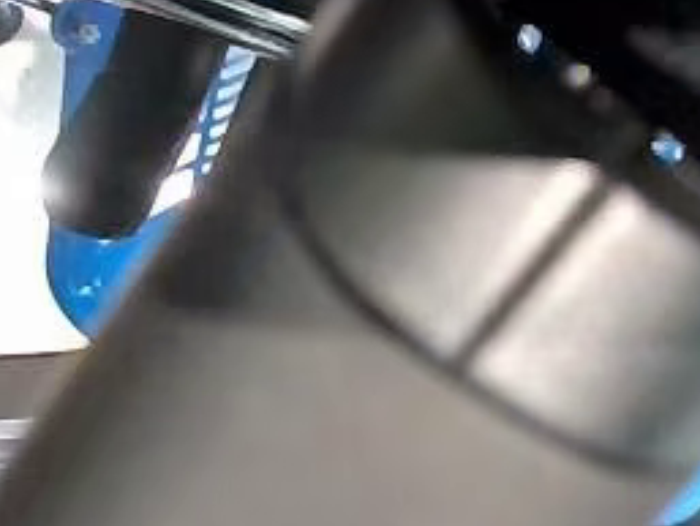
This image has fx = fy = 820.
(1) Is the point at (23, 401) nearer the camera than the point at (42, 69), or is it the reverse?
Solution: The point at (42, 69)
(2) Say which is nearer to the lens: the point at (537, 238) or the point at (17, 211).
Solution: The point at (537, 238)
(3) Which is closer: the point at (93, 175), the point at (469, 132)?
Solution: The point at (469, 132)
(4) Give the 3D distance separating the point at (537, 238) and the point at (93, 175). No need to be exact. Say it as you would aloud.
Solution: Eleven centimetres
